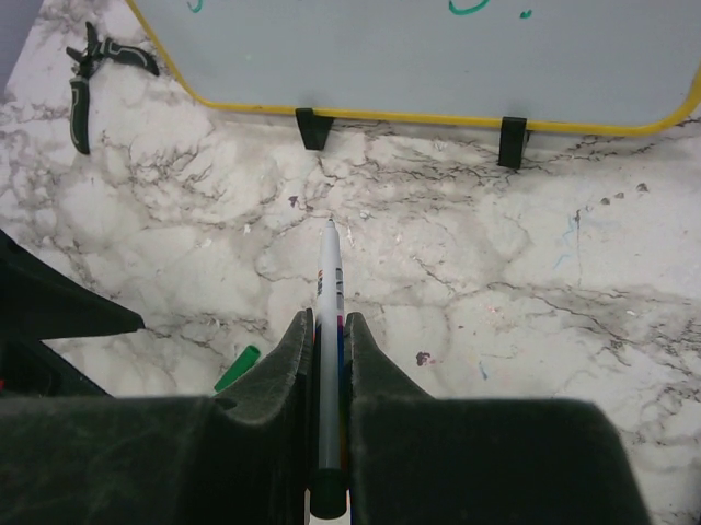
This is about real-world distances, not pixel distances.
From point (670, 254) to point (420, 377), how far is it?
0.150 meters

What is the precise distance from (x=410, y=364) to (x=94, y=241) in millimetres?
339

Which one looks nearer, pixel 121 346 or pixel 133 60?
pixel 121 346

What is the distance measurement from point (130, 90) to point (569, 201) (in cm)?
43.4

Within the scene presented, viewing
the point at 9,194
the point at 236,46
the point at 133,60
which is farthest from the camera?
the point at 9,194

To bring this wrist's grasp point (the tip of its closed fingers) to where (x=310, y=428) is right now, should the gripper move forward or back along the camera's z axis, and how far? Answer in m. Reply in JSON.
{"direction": "back", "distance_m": 0.051}

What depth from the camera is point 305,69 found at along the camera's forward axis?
0.278 m

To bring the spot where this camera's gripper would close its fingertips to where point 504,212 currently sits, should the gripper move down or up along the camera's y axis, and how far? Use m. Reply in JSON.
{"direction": "up", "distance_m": 0.052}

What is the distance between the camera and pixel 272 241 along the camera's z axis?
1.074 ft

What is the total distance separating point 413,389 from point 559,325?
0.181m

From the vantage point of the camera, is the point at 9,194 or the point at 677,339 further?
the point at 9,194

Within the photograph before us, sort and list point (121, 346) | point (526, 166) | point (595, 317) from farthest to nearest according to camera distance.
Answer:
point (121, 346)
point (526, 166)
point (595, 317)

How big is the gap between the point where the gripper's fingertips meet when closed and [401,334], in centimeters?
12.8

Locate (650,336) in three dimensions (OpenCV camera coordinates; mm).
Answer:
(150, 36, 216)

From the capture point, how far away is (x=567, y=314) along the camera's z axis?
233 millimetres

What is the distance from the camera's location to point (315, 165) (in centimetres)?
32.5

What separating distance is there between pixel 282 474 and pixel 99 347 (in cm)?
38.9

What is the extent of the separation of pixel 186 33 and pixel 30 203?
32.6 cm

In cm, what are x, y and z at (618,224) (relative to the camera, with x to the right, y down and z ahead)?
(14.4, -2.2, 23.2)

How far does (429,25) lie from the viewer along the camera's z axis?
218mm

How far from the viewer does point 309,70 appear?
10.90 inches

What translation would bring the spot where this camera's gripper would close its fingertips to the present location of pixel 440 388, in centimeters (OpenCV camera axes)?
(5.7, 5.3, 10.4)

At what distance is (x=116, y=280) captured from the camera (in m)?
0.393

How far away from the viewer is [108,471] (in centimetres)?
3.2

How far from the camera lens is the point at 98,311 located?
9.77 inches

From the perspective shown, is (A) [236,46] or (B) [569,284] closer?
(B) [569,284]

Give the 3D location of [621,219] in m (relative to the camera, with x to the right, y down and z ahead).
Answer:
(0.146, -0.025, 0.232)
